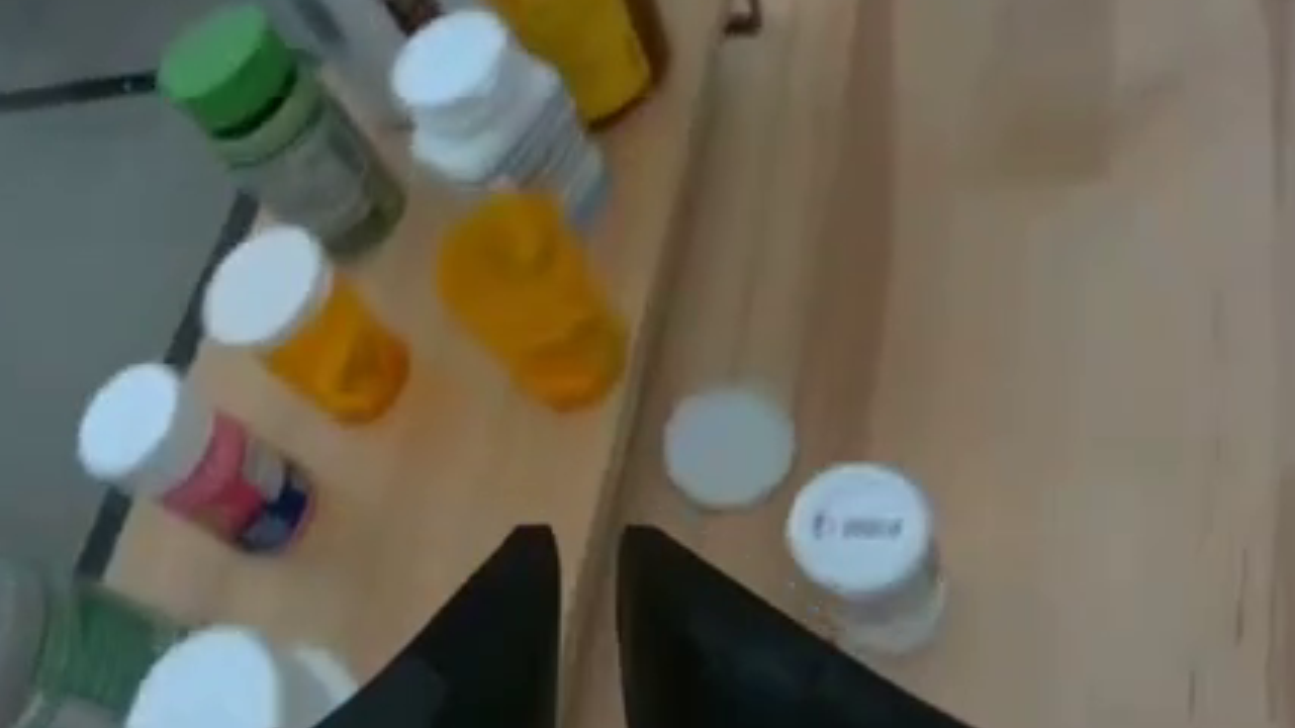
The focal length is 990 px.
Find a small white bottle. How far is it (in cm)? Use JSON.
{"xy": [498, 138], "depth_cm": 30.8}
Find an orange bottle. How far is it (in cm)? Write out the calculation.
Pixel: (520, 289)
Edge pixels: (477, 336), (591, 271)
Size in pixels = √((591 - 477)² + (336 - 271)²) = 131 px
Actual size ≈ 3.9 cm
Depth = focal length · actual size / size in pixels = 990 · 3.9 / 131 = 29.5 cm
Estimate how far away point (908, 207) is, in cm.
36.0
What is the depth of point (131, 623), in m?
0.303
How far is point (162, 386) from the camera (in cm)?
29.7
